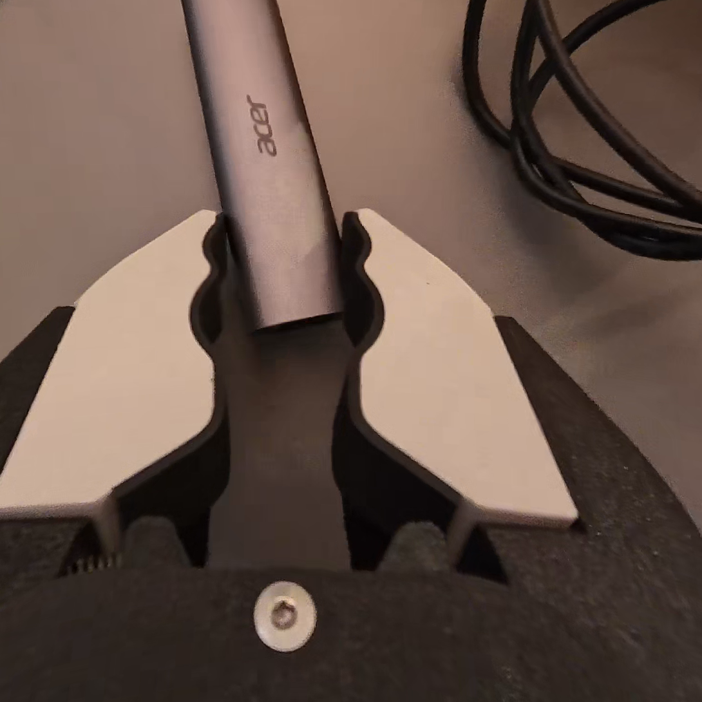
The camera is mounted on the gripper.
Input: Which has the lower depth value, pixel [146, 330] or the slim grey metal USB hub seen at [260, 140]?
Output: When pixel [146, 330] and the slim grey metal USB hub seen at [260, 140] are compared by distance to the camera, the closer is pixel [146, 330].
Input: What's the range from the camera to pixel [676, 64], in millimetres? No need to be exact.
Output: Pixel [676, 64] has a depth from the camera of 170 mm.
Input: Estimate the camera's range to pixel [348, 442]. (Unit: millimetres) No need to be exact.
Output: In camera coordinates, pixel [348, 442] has a depth of 77 mm.
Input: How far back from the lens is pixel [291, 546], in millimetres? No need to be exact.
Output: The z-distance from the camera to pixel [291, 546] is 159 mm.
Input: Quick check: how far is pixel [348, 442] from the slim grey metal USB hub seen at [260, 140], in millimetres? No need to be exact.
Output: The estimated distance from the slim grey metal USB hub seen at [260, 140] to pixel [348, 442] is 94 mm.
